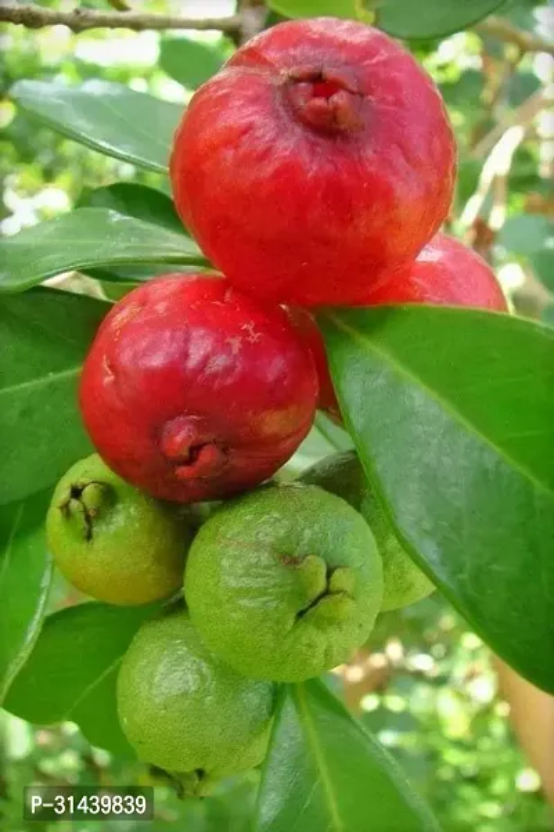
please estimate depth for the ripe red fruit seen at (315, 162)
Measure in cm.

14.8 cm

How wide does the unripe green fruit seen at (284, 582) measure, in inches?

0.9 in

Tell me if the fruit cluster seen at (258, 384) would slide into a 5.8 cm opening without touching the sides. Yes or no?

yes

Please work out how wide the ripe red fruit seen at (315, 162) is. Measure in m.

0.030 m

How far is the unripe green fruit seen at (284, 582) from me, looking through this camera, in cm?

15.5 cm

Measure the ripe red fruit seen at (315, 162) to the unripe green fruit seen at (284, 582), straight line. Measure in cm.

4.5 cm

